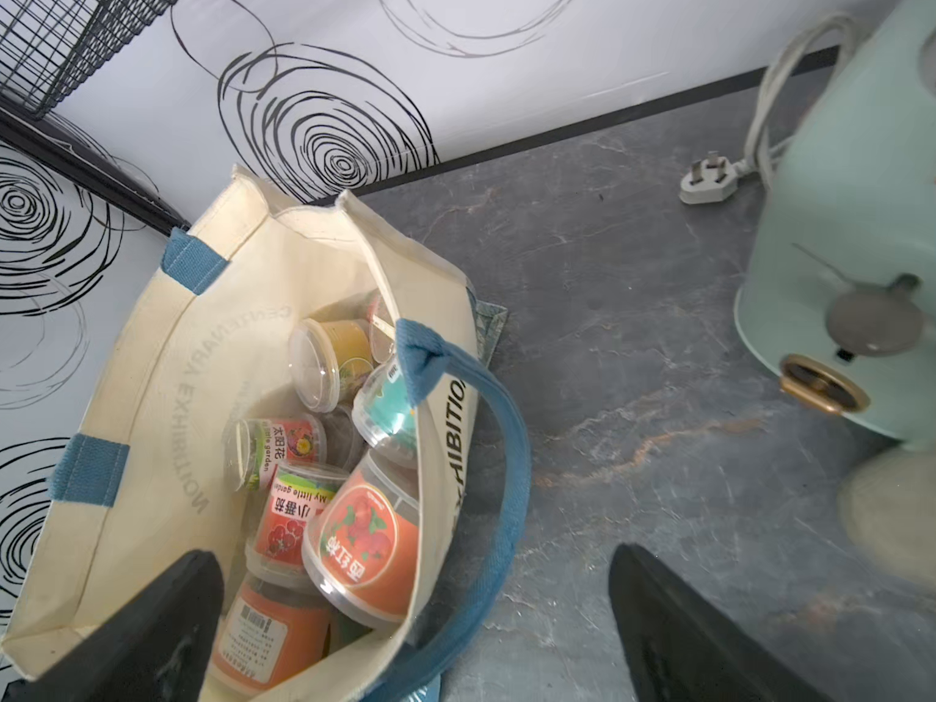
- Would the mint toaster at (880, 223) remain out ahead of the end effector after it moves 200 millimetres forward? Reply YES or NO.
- NO
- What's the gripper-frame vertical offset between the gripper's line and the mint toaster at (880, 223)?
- Up by 55 millimetres
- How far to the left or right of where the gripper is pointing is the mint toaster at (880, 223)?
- Right by 165 millimetres
